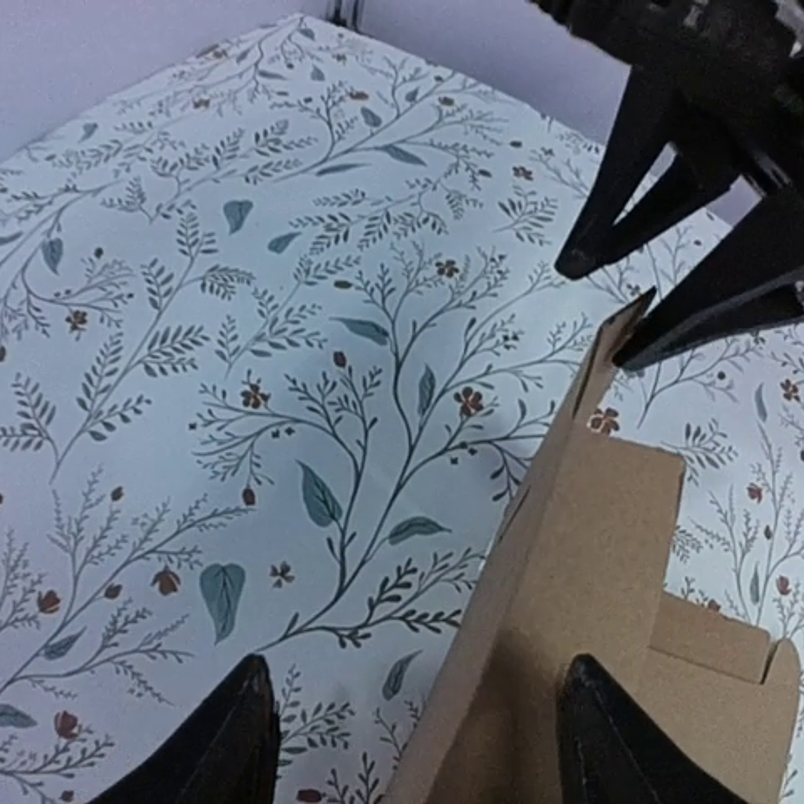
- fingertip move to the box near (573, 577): 3.1 cm to the right; 0.8 cm up; 2.1 cm forward
